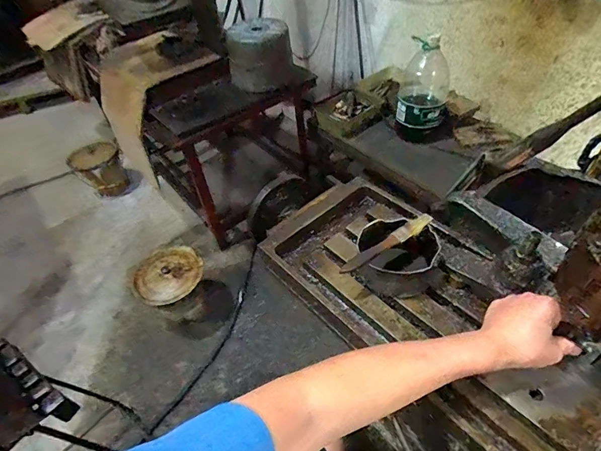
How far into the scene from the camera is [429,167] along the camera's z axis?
159.4 cm

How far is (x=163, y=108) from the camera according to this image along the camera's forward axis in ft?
4.57

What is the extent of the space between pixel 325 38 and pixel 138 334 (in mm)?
1726

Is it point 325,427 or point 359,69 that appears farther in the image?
point 359,69

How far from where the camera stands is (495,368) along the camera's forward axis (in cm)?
37.8

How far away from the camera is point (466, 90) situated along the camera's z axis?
170.1 centimetres

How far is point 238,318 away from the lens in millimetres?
1536

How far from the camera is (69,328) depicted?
1565 mm

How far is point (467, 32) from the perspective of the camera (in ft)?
5.17

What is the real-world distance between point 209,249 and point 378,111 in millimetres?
994

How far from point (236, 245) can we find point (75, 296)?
719mm

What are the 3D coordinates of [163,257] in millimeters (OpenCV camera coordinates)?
(-518, 123, 1434)

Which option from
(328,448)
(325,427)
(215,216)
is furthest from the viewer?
(215,216)

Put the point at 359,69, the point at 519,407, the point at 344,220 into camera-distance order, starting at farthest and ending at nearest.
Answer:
the point at 359,69 > the point at 344,220 > the point at 519,407

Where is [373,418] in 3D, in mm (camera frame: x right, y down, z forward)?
(66, 174, 342)

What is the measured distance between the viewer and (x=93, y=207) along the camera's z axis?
2024 millimetres

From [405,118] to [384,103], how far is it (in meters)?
0.21

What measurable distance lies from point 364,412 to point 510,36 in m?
1.60

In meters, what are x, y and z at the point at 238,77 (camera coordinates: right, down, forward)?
(-0.219, -0.522, 1.336)

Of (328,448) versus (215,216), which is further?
(215,216)

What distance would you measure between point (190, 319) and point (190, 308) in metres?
0.05

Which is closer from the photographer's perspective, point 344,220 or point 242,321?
point 344,220

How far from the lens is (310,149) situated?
1.81 metres
